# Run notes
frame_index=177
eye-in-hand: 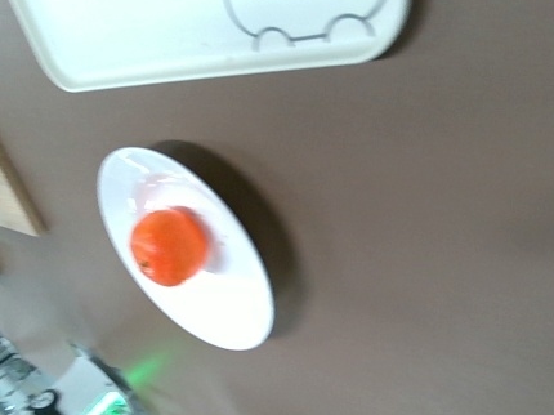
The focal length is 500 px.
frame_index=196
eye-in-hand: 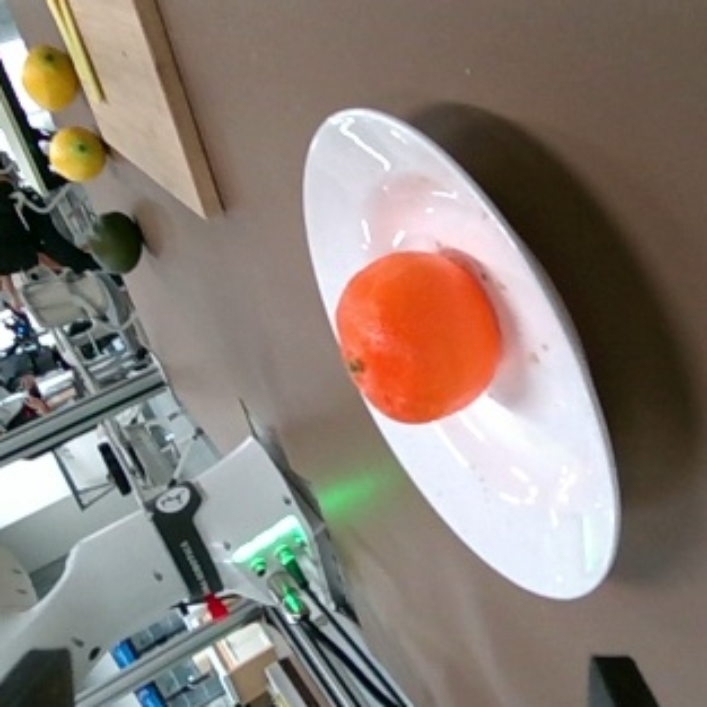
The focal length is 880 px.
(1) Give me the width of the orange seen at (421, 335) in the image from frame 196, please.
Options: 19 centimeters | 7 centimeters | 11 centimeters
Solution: 7 centimeters
